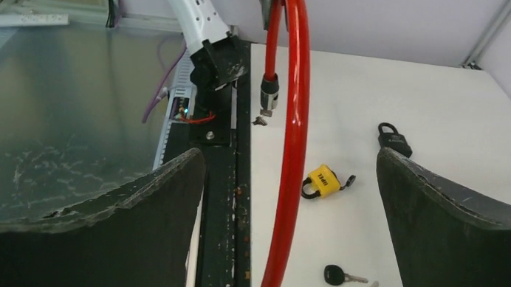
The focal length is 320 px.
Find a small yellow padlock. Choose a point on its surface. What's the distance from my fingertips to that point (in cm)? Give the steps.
Where the fingertips would meet: at (289, 153), depth: about 14.9 cm
Small yellow padlock: at (322, 179), depth: about 51.8 cm
Ahead = object depth - fingertip depth = 51.8 - 14.9 = 36.9 cm
Right of the fingertips: about 5.1 cm
Down from the fingertips: about 8.6 cm
Straight-line distance = sqrt(ahead^2 + right^2 + down^2) = sqrt(36.9^2 + 5.1^2 + 8.6^2) = 38.2 cm
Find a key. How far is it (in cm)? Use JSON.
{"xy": [335, 277], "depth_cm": 43.3}
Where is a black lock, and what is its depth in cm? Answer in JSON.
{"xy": [391, 140], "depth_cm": 61.3}
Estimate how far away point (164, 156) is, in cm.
51.7
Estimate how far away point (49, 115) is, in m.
0.53
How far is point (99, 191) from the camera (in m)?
0.45
